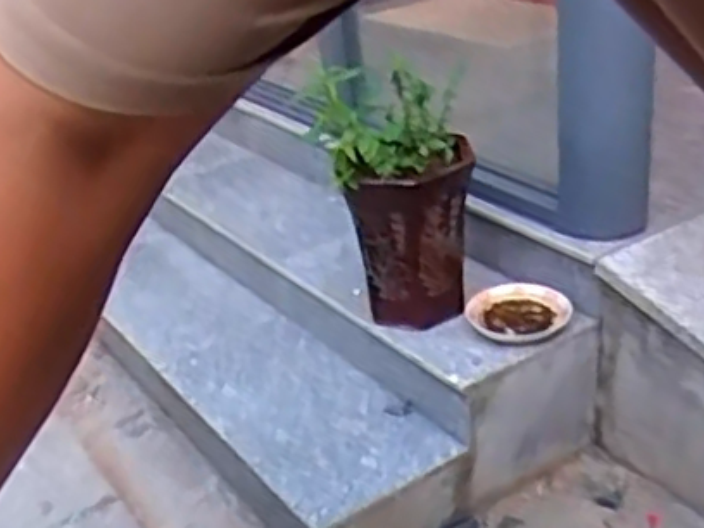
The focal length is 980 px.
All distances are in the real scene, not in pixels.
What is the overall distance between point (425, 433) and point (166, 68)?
136.7 centimetres

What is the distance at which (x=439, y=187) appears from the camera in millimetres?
1645

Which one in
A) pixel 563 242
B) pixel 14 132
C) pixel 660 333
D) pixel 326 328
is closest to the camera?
pixel 14 132

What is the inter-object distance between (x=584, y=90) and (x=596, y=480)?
0.66 meters

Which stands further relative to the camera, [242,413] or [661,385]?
[242,413]

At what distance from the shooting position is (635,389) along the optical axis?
63.93 inches

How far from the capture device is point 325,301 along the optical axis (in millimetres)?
1983

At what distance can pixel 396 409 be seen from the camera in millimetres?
1732

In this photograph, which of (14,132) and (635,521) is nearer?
(14,132)

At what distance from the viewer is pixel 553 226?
5.825ft

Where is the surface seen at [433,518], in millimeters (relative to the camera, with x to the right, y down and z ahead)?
(134, 417, 1606)

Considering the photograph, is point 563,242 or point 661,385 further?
point 563,242

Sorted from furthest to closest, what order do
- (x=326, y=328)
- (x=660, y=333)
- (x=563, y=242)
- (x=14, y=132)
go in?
(x=326, y=328), (x=563, y=242), (x=660, y=333), (x=14, y=132)

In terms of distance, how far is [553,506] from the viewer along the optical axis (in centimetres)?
165.7

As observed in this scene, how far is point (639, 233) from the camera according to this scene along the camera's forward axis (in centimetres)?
169.3

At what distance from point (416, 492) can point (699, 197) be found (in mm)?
781

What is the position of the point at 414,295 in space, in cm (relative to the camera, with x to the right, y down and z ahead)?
(11.1, 5.7, 173.3)

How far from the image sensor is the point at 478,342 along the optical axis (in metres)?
1.67

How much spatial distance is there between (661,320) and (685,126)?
883 mm

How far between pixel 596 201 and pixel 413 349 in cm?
39.7

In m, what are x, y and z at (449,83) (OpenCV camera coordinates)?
(0.167, -0.309, 1.680)

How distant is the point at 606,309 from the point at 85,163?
4.749ft

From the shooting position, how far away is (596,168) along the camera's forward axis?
5.372ft
